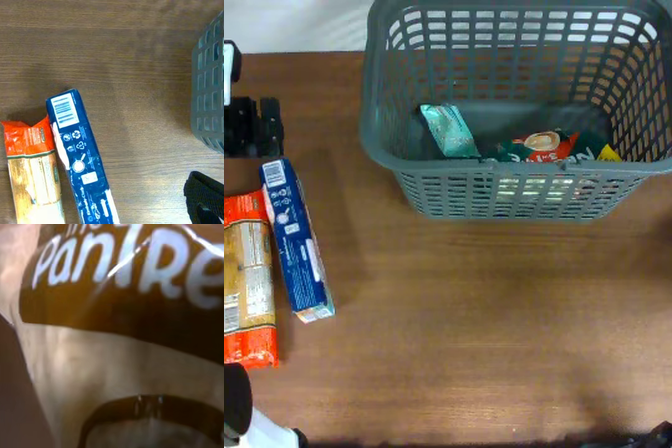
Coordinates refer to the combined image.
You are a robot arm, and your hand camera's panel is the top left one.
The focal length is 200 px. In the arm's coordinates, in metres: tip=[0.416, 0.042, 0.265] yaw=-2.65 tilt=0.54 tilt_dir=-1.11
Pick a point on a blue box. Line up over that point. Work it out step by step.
Blue box: at (77, 162)
Spot straight below the gripper: (84, 146)
Error right in the picture: about -0.010 m
Error up in the picture: about -0.023 m
Picture right, in the arm's axes = (cos(yaw), sin(yaw)) = (cos(-2.65), sin(-2.65)) = (-0.882, -0.472)
Picture up, in the arm's axes = (-sin(yaw), cos(yaw)) = (0.472, -0.882)
Move = error right * picture right + error up * picture up = -0.010 * (-0.882, -0.472) + (-0.023) * (0.472, -0.882) = (-0.002, 0.025) m
Goal = tip + move = (0.416, 0.042) + (-0.002, 0.025) = (0.414, 0.067) m
Length of the move = sqrt((-0.002)^2 + 0.025^2) = 0.025 m
Lined up to begin with (within 0.02 m)? 0.025 >= 0.02, so no
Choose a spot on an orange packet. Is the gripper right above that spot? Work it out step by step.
Orange packet: at (34, 168)
Spot straight below the gripper: (84, 146)
Error right in the picture: about -0.080 m
Error up in the picture: about -0.038 m
Picture right, in the arm's axes = (cos(yaw), sin(yaw)) = (cos(-2.65), sin(-2.65)) = (-0.882, -0.472)
Picture up, in the arm's axes = (-sin(yaw), cos(yaw)) = (0.472, -0.882)
Move = error right * picture right + error up * picture up = -0.080 * (-0.882, -0.472) + (-0.038) * (0.472, -0.882) = (0.053, 0.071) m
Goal = tip + move = (0.416, 0.042) + (0.053, 0.071) = (0.469, 0.113) m
Length of the move = sqrt(0.053^2 + 0.071^2) = 0.089 m
Lined up (within 0.02 m)? 0.089 >= 0.02, so no
